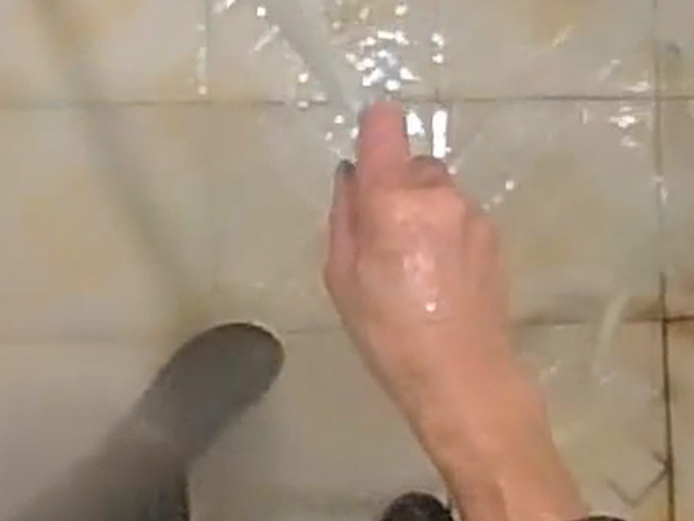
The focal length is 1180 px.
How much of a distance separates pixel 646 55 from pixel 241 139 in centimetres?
45.5

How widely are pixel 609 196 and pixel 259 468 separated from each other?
1.562 feet

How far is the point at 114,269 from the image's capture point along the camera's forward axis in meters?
1.239

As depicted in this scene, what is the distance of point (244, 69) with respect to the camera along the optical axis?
4.096ft

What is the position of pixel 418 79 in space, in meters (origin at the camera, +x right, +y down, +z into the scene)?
(0.079, -0.199, 1.278)

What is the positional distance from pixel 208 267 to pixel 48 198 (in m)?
0.179

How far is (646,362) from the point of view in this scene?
1.274 m

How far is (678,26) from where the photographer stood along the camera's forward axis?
4.191ft

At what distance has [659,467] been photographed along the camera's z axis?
1265 mm

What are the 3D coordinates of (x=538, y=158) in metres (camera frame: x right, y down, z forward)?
(0.213, -0.114, 1.292)

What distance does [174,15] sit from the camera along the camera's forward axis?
1.246 meters

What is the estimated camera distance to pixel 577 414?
4.225ft

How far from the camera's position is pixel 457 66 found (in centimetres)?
128.2

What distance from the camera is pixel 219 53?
1250 millimetres

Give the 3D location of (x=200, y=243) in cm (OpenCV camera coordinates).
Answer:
(-15.2, -1.9, 123.9)
